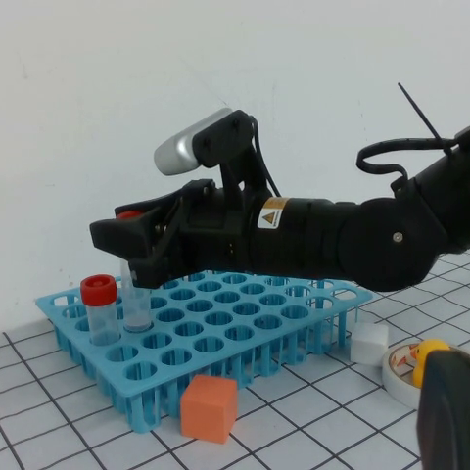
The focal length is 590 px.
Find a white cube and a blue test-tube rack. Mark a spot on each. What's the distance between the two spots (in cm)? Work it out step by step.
White cube: at (370, 342), depth ≈ 58.4 cm
Blue test-tube rack: at (221, 329), depth ≈ 53.8 cm
Offset across the image ≈ 14.5 cm
Depth offset = 58.4 - 53.8 = 4.6 cm
Total distance = √(offset across the image² + depth offset²) = √(14.5² + 4.6²) = 15.2 cm
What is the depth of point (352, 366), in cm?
58.9
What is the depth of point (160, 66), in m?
0.672
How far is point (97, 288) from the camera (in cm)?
49.0
